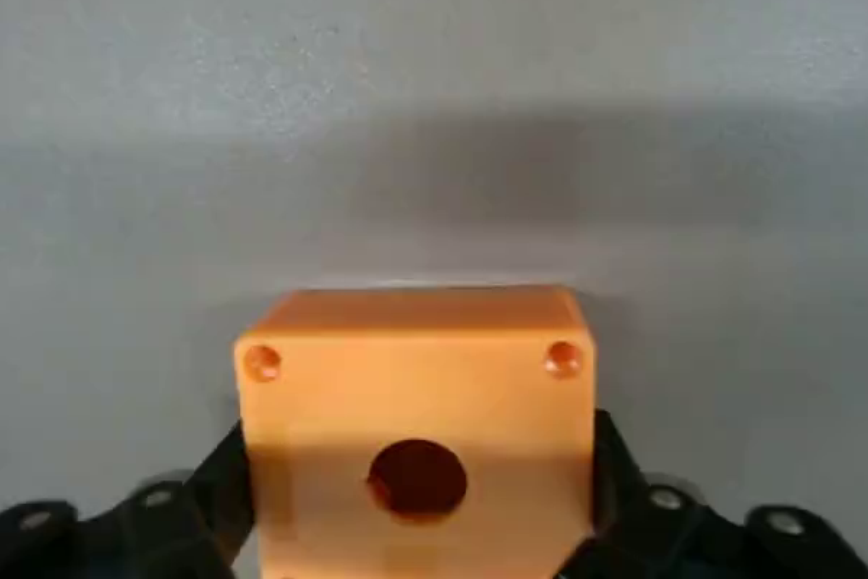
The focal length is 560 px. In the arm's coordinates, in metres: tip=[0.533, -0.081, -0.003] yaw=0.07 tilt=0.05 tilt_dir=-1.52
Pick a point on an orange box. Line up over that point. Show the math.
Orange box: at (417, 420)
Going straight down, the gripper lands at: (432, 421)
Error right in the picture ≈ 0.000 m
Error up in the picture ≈ 0.019 m
Picture right, in the arm's axes = (cos(yaw), sin(yaw)) = (cos(0.07), sin(0.07)) = (0.998, 0.070)
Picture up, in the arm's axes = (-sin(yaw), cos(yaw)) = (-0.070, 0.998)
Move = error right × picture right + error up × picture up = 0.000 × (0.998, 0.070) + 0.019 × (-0.070, 0.998) = (-0.001, 0.019) m
Goal = tip + move = (0.533, -0.081) + (-0.001, 0.019) = (0.532, -0.062) m
Distance to move = √((-0.001)² + 0.019²) = 0.019 m
Already lined up (within 0.02 m)? 0.019 < 0.02, so yes
